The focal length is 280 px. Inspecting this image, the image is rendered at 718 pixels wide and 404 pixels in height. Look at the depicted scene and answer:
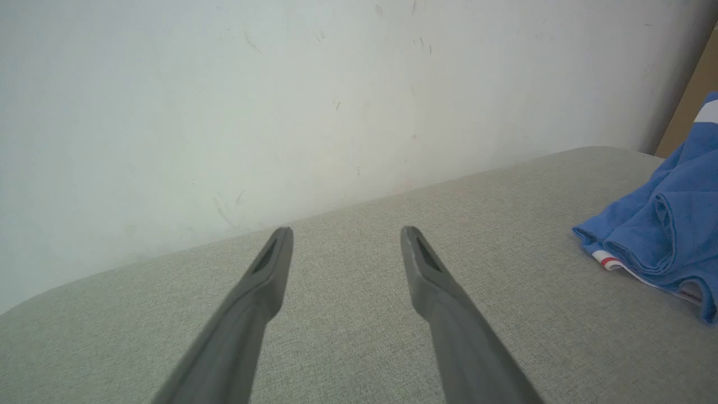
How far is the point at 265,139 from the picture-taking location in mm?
462

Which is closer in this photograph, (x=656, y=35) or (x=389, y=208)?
(x=389, y=208)

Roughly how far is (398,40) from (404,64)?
0.131 feet

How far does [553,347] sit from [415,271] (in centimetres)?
17.9

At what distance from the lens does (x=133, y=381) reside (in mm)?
202

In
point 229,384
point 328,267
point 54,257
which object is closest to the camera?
point 229,384

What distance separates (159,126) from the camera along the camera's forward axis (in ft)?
1.317

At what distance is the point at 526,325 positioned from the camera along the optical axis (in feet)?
0.666

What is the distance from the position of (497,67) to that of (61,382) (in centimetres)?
75.0

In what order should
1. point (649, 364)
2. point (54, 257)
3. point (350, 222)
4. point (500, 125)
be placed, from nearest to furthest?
point (649, 364), point (350, 222), point (54, 257), point (500, 125)

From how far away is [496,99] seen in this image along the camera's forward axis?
58.8 cm

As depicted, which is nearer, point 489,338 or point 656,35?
point 489,338

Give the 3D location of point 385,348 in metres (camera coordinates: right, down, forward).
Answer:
(0.021, 0.112, 0.201)

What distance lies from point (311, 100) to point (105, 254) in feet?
1.432

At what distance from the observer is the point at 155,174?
0.430 meters

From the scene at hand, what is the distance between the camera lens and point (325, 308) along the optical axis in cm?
23.9

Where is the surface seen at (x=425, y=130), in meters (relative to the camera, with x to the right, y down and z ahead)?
(0.140, -0.129, 0.561)

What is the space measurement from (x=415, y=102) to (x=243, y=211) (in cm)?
37.8

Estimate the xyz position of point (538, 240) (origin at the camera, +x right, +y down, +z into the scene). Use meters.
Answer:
(0.187, 0.048, 0.281)

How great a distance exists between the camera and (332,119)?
0.485 metres

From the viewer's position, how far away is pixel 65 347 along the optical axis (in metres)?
0.240

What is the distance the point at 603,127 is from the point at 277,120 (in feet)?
2.899

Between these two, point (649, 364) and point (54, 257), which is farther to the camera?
point (54, 257)
